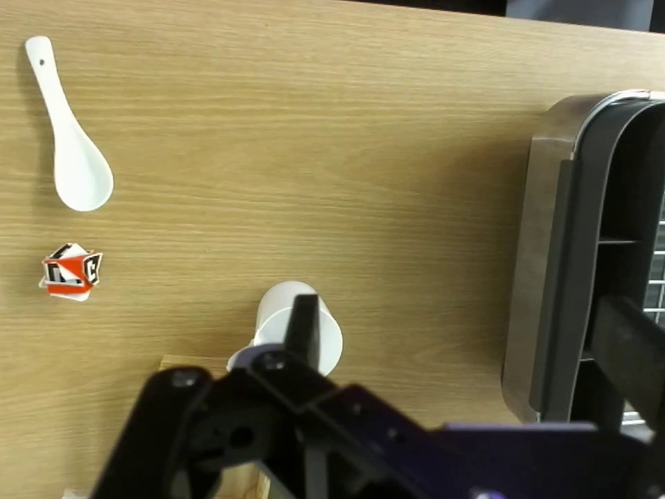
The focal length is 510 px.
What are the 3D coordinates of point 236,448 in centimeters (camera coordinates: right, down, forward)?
(-2.1, 4.5, 11.6)

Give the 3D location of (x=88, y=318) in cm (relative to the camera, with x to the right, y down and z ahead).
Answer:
(-21.8, 6.2, 47.1)

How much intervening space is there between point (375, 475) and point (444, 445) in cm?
1.2

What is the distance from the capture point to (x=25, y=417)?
48.7 centimetres

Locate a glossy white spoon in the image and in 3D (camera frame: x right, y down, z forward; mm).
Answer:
(83, 170), at (-205, -65, 434)

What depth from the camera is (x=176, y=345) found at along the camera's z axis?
0.488m

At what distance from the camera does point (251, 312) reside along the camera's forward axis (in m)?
0.490

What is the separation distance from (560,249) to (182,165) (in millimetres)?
325

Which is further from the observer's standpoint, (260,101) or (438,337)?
(438,337)

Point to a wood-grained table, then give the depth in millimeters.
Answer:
(338, 174), 470 millimeters

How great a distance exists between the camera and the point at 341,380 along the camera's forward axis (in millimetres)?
520

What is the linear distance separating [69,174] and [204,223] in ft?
0.369

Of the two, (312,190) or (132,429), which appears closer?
(132,429)

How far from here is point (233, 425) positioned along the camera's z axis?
0.113 metres

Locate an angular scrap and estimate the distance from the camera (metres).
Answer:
[71,272], 0.429 metres

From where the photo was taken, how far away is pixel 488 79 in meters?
0.469

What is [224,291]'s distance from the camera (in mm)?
482

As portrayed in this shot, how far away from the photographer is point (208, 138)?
448 millimetres

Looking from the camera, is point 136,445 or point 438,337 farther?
point 438,337

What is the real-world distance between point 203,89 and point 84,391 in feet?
0.976
